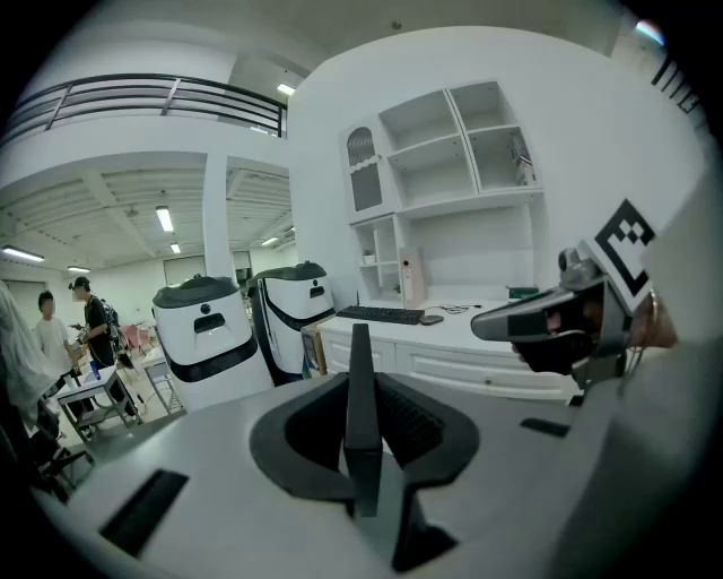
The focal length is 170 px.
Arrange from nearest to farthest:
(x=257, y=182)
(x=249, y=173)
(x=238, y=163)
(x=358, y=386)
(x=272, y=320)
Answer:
1. (x=358, y=386)
2. (x=272, y=320)
3. (x=238, y=163)
4. (x=249, y=173)
5. (x=257, y=182)

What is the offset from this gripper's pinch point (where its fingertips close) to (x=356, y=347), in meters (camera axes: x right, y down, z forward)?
(-0.011, -0.009, 0.015)

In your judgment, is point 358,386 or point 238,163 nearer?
point 358,386

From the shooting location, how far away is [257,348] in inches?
38.52

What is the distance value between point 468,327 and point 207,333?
3.955 feet

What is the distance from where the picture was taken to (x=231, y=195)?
7.254 ft

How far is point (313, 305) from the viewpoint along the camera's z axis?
1.308 meters

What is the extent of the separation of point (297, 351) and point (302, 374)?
200 millimetres

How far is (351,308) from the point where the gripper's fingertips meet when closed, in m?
0.835

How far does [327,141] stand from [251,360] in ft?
6.642

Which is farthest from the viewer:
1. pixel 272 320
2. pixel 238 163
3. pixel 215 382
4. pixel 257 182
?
pixel 257 182

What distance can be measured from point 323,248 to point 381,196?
3.192 ft

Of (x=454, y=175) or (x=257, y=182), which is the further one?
(x=257, y=182)

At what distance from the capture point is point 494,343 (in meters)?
0.411

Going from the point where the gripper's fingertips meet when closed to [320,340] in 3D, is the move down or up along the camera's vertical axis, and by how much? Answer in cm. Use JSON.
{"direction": "down", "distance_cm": 24.5}

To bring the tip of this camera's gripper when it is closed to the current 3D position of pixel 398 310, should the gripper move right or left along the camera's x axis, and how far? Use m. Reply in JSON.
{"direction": "right", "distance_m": 0.172}

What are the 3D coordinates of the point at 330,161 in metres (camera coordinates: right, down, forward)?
(-0.287, -1.245, 1.418)

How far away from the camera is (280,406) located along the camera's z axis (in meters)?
0.060

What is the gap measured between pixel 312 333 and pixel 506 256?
1183 mm

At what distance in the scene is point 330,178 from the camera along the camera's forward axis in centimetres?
145.7

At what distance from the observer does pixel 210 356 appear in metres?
0.701

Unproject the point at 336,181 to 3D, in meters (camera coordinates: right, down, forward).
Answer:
(-0.222, -1.001, 1.423)

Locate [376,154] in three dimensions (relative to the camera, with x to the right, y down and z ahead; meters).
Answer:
(0.092, -0.740, 0.790)

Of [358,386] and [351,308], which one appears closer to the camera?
[358,386]

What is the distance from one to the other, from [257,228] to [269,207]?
0.852m

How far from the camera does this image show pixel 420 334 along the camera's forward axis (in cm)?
56.6

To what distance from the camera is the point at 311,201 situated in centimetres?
168.8
